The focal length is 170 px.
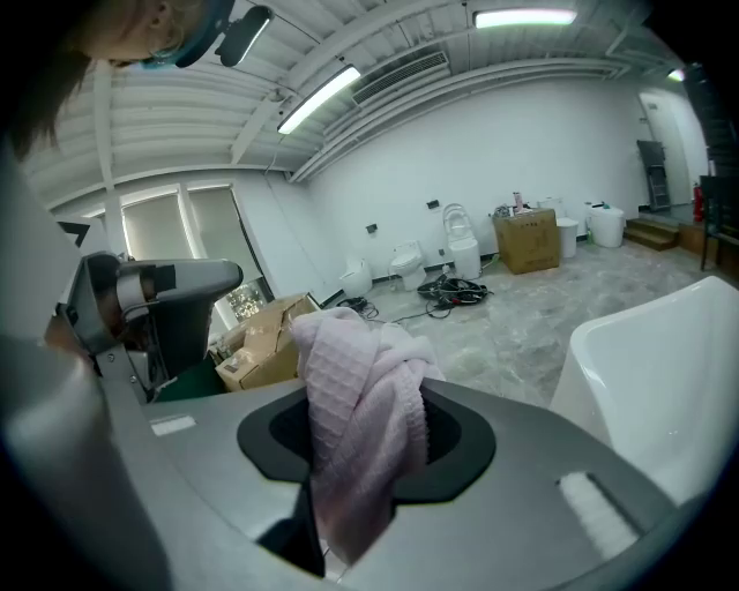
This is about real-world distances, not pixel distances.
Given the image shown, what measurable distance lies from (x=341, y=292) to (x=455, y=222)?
2.475 metres

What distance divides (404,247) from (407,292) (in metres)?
0.703

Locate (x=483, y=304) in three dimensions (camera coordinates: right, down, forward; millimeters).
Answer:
(1022, 144, 1411)

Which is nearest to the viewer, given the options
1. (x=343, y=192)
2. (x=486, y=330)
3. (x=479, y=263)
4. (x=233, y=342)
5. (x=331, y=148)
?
(x=486, y=330)

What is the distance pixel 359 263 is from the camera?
3.015 meters

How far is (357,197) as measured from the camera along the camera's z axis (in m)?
2.868

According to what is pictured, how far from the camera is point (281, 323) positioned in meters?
1.073

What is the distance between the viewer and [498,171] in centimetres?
179.1

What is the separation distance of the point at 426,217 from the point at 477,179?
3.052 feet

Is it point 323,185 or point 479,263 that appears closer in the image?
point 479,263

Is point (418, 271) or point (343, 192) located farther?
point (343, 192)

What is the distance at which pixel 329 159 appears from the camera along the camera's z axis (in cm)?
267.6

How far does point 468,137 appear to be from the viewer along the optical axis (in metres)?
1.765

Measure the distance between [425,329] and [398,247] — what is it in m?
1.554

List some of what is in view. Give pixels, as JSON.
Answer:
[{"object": "pink cloth", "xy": [359, 404]}]

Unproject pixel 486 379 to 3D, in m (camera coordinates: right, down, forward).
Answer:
(0.626, 0.490, 0.771)

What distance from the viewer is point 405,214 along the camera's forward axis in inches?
103.84

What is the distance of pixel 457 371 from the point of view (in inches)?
35.90
